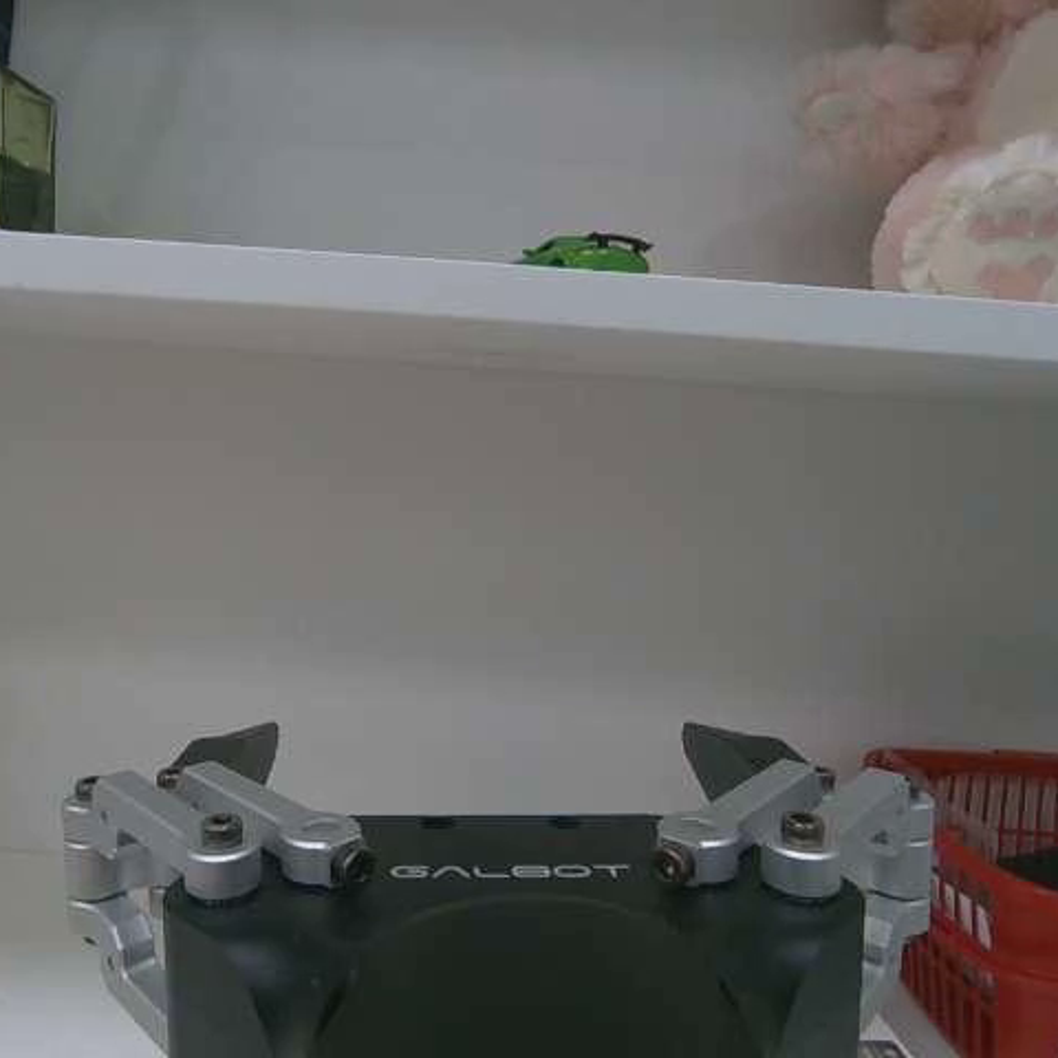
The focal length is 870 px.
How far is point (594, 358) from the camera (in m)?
0.39
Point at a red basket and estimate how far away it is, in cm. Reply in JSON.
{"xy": [1019, 889], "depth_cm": 37.3}
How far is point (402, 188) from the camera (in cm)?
50.0
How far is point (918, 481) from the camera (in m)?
0.51
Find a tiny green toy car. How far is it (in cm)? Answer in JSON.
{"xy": [587, 252], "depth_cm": 32.7}
